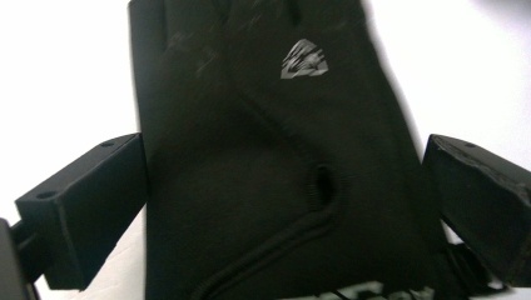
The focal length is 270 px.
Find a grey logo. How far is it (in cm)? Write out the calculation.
Position in the image: (303, 59)
Edges: (283, 60), (324, 56)
Span in pixels = sqrt((324 - 283)**2 + (60 - 56)**2) = 41 px
Physical span ~ 1.7 cm
Depth = focal length * physical span / span in pixels = 270 * 1.7 / 41 = 11.2 cm
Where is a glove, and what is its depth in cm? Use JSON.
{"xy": [276, 164], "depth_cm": 9.1}
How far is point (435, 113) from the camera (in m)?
0.124
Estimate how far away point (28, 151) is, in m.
0.129
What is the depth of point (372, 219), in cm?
8.3
